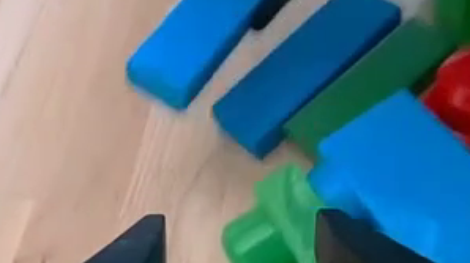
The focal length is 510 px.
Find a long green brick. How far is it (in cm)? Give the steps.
Pixel: (399, 62)
Edge pixels: (300, 147), (439, 29)
Size in pixels = sqrt((439 - 300)**2 + (147 - 29)**2) = 182 px
Real size ~ 7.5 cm
Depth = focal length * real size / size in pixels = 510 * 7.5 / 182 = 21.0 cm
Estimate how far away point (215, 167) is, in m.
0.23
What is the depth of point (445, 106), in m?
0.17
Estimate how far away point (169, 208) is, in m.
0.22
